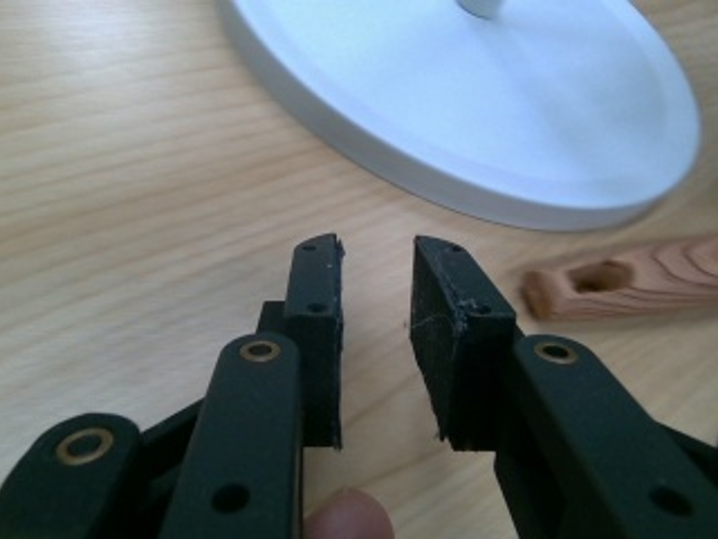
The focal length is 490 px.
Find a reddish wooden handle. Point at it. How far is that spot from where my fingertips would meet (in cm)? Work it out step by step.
Where the fingertips would meet: at (369, 301), depth ≈ 11.4 cm
Reddish wooden handle: at (705, 270), depth ≈ 14.2 cm
Forward = object depth - fingertip depth = 14.2 - 11.4 = 2.8 cm
Right of the fingertips ≈ 10.2 cm
Down from the fingertips ≈ -0.7 cm
Straight-line distance = sqrt(forward^2 + right^2 + down^2) = sqrt(2.8^2 + 10.2^2 + (-0.7)^2) = 10.6 cm
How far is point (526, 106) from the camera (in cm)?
17.3
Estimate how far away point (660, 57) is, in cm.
22.2
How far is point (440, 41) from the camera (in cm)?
17.8
